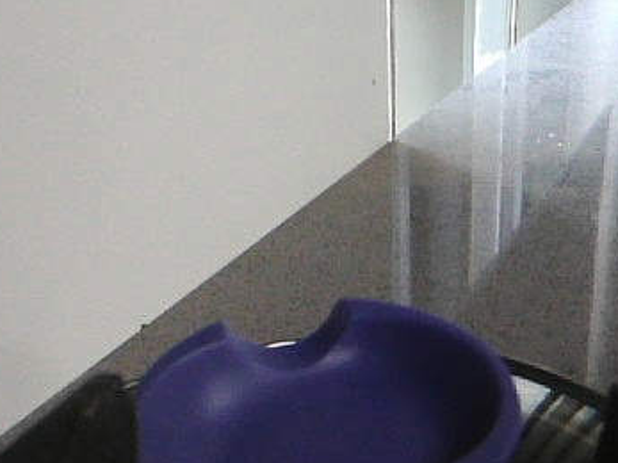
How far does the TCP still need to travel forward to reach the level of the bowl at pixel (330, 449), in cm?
2.0 cm.
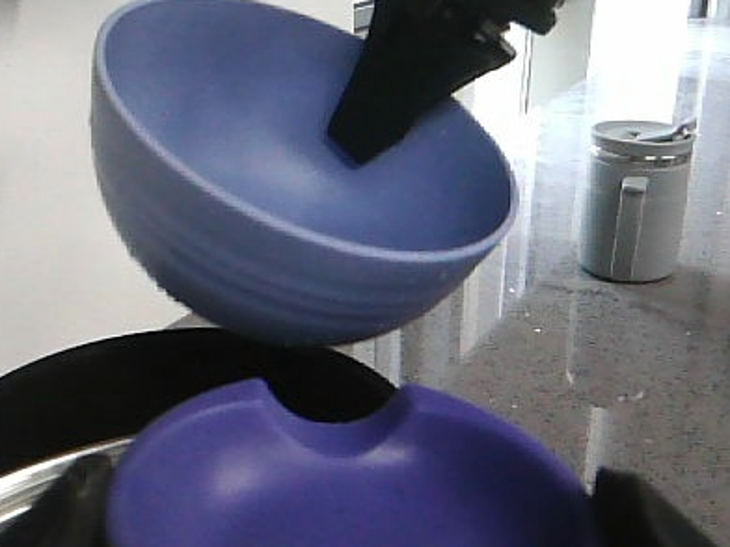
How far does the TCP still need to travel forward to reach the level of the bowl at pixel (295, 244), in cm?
13.2 cm.
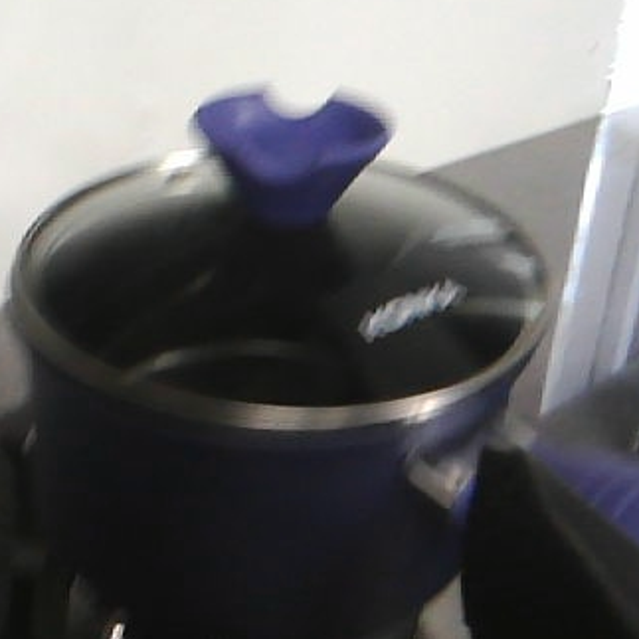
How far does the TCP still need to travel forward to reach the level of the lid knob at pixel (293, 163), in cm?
18.4 cm.
